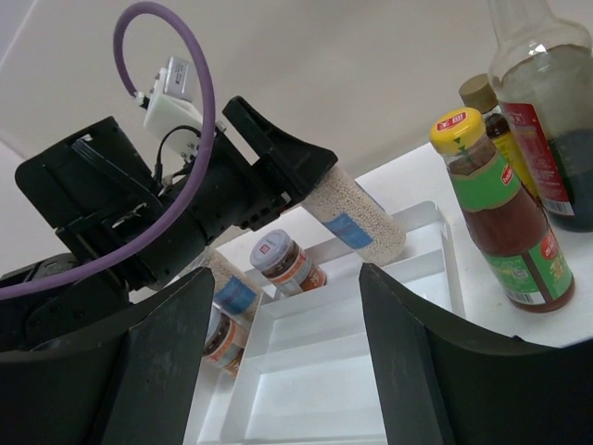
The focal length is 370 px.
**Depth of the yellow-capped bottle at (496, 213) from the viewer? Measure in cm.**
24.7 cm.

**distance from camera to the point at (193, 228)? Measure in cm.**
27.2 cm.

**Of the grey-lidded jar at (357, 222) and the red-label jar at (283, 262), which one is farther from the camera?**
The red-label jar.

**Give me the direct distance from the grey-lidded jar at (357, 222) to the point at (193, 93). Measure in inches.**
7.9 in.

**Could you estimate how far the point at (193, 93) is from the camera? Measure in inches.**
11.9 in.

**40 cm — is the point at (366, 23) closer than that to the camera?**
No.

